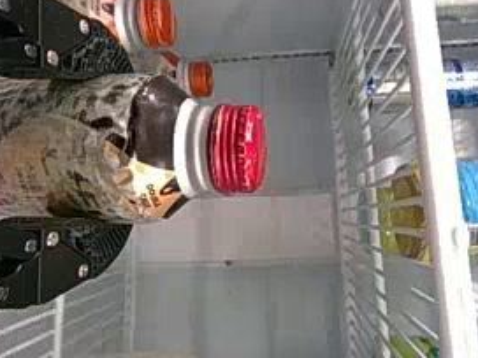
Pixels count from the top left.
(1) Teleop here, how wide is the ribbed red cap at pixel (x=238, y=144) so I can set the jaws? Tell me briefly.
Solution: For the ribbed red cap at pixel (x=238, y=144), the width is 0.02 meters.
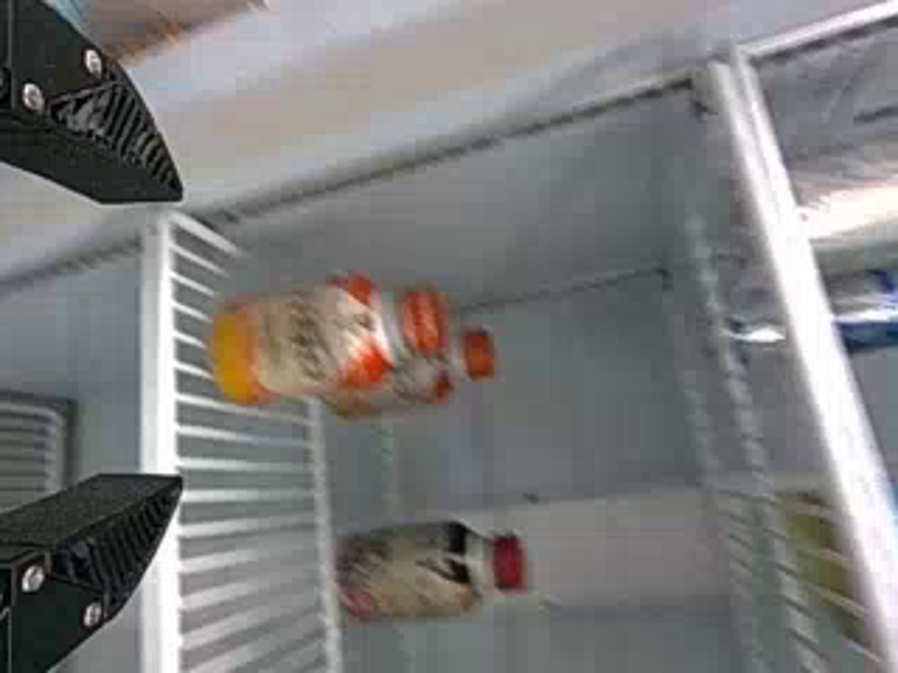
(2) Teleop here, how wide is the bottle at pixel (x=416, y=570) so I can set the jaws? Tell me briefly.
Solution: For the bottle at pixel (x=416, y=570), the width is 0.06 meters.
